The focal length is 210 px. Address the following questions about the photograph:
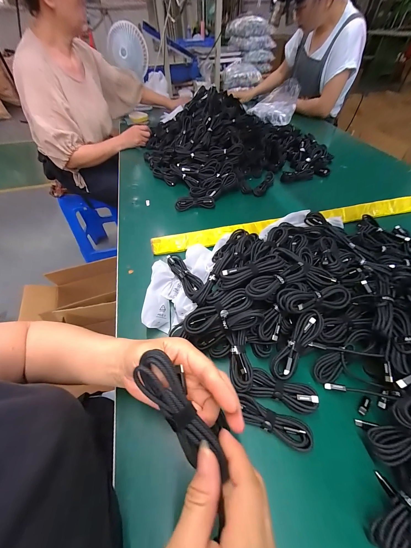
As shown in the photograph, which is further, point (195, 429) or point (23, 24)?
point (23, 24)

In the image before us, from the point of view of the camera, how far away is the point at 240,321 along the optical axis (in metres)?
0.313

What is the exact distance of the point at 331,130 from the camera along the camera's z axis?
1.092 meters

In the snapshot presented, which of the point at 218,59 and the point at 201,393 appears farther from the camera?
the point at 218,59

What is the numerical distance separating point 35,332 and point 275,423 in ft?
1.149

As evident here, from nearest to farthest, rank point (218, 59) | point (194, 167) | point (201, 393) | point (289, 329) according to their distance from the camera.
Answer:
point (201, 393) < point (289, 329) < point (194, 167) < point (218, 59)

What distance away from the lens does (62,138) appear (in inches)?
29.44

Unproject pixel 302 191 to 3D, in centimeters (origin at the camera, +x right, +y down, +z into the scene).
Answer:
(32.0, -27.3, 69.4)

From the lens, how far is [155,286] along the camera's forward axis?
15.76 inches

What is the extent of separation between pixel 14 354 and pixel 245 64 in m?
1.951

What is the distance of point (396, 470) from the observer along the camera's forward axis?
0.246m

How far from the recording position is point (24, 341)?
0.278 m

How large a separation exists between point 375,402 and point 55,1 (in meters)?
1.283

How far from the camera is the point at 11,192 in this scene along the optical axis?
210.0cm

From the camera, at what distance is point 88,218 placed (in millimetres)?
1541

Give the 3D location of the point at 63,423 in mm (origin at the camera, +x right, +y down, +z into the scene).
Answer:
(-143, 150, 210)

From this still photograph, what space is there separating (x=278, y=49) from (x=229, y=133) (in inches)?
53.68

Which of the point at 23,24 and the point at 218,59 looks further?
the point at 218,59

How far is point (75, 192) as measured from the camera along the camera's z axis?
1030 millimetres

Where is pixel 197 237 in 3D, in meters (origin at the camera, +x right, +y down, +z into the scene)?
(-0.020, -0.085, 0.495)

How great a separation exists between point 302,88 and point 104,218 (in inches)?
56.43

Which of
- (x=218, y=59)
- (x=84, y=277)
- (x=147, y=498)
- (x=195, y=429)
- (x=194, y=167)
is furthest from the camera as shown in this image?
(x=218, y=59)

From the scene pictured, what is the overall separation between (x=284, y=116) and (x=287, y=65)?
0.539 meters
